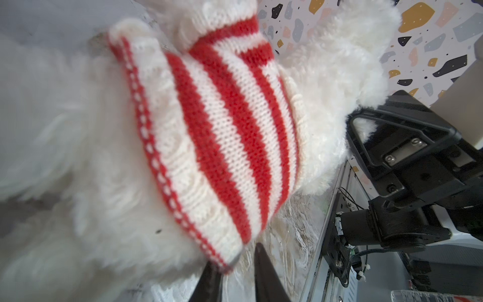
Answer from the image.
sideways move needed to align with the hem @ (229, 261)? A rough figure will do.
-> left by 3mm
